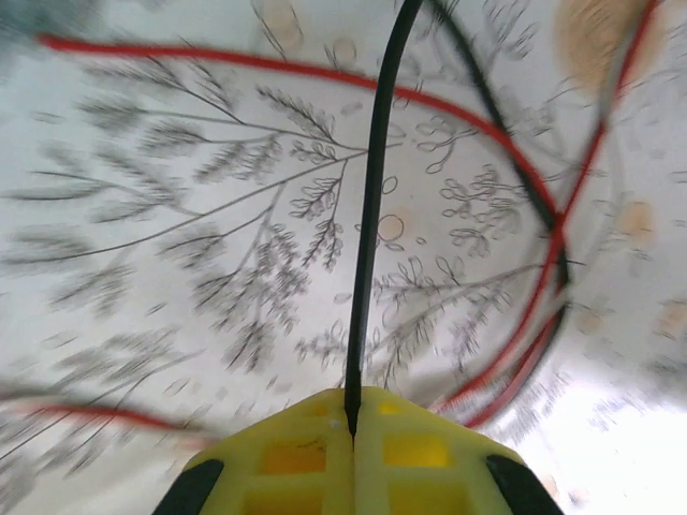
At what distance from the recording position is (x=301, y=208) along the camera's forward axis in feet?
0.428

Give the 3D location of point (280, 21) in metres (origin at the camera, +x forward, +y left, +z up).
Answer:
(0.118, 0.019, 0.067)

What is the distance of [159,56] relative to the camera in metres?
0.114

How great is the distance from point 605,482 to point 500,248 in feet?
0.404

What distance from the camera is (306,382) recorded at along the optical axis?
14.4cm

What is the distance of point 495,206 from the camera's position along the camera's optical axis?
0.143 m

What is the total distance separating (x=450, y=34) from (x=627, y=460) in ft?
0.622

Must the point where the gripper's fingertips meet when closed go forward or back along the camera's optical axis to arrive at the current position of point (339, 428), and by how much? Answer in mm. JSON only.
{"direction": "back", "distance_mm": 21}

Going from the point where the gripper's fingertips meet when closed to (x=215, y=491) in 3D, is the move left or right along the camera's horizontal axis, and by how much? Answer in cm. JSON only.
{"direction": "left", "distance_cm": 2.0}

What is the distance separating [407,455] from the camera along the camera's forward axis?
73 millimetres

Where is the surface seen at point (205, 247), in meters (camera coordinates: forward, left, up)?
(0.128, 0.043, 0.003)

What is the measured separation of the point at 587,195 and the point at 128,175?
0.152 meters

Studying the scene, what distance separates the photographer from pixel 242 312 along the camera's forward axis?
13.4 cm

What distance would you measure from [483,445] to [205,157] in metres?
0.103

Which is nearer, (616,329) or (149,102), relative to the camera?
(149,102)

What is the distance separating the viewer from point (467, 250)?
0.144 metres

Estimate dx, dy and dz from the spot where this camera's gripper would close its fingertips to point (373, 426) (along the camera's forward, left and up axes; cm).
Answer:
(-2.0, -0.3, 0.5)

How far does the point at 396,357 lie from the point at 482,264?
1.76 inches

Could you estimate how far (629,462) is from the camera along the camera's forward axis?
0.182 metres

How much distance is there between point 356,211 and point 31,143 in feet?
0.305

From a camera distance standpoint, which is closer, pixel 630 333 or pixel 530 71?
pixel 530 71

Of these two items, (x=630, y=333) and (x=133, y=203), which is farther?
(x=630, y=333)

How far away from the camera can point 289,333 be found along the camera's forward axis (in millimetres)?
139

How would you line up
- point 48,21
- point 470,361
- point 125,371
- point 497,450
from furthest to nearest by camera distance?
point 470,361
point 125,371
point 48,21
point 497,450

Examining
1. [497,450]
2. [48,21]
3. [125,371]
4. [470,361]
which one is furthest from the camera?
[470,361]

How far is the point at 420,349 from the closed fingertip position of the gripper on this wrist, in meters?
0.061

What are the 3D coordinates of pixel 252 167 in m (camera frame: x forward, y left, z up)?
(0.125, 0.028, 0.027)
